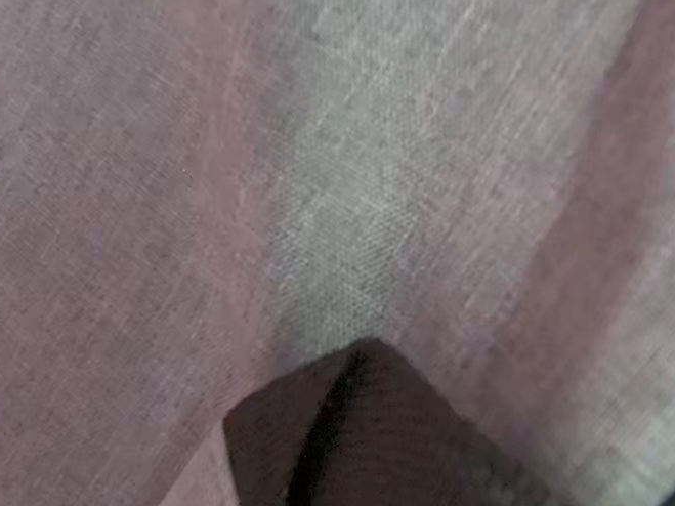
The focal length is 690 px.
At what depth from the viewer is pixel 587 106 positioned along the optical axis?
0.077 metres

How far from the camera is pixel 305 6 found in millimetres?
102

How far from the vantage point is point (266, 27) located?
10.8 cm

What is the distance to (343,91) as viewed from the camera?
100 mm

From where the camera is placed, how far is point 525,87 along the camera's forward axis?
8.5 centimetres

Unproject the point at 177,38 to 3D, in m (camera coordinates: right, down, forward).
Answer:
(-0.028, -0.037, 0.129)

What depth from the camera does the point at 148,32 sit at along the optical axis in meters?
0.135

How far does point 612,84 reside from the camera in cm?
7.5

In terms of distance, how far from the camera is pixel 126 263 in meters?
0.141

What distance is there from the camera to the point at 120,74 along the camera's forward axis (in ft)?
0.462
